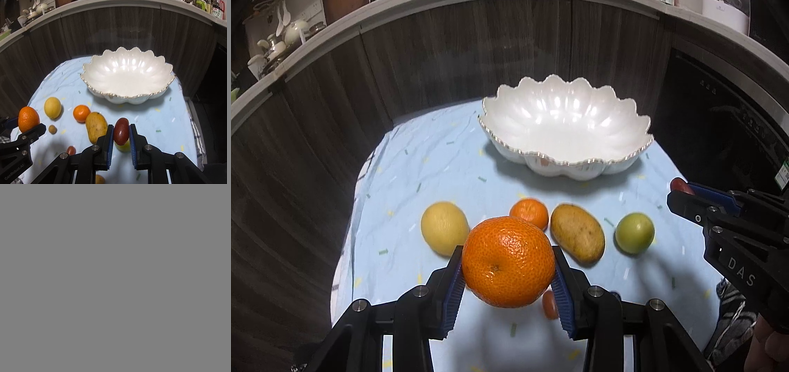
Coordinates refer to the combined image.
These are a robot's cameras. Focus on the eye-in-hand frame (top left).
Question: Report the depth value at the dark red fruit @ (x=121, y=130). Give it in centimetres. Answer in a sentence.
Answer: In this image, the depth of the dark red fruit @ (x=121, y=130) is roughly 10.4 cm.

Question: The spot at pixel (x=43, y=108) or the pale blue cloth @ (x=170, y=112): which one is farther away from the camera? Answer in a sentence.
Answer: Between the spot at pixel (x=43, y=108) and the pale blue cloth @ (x=170, y=112), the more distant from the lens is the spot at pixel (x=43, y=108).

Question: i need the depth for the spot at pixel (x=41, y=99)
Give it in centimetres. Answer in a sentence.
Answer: From the viewpoint of this photo, the spot at pixel (x=41, y=99) is 32.3 cm away.

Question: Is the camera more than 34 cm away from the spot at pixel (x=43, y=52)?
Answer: Yes.

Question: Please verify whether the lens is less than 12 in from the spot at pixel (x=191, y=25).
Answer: No.

